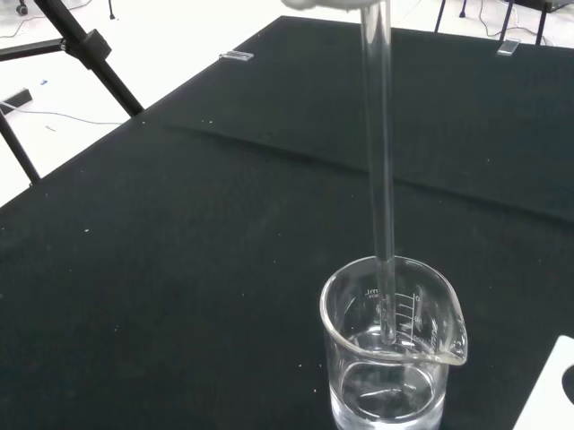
I want to know how far the spot at 251,98 is from the camera. I need it in millimetres. Return JSON.
Answer:
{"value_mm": 649}
distance from camera to the pale floor at 166,54? I need it in millimetres. Return JSON.
Answer:
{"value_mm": 2537}
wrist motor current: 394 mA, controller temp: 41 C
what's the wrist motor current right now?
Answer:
394 mA
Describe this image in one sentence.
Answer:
A clear glass rod stands upright in a glass beaker on a table covered in black cloth, with a bright white floor and black stand legs in the background.
How far off is the spot at 265,406 from whoever took this picture? I need it in millimetres. Return JSON.
Answer:
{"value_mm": 339}
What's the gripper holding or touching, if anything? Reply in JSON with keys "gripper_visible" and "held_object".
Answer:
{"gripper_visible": false, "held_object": null}
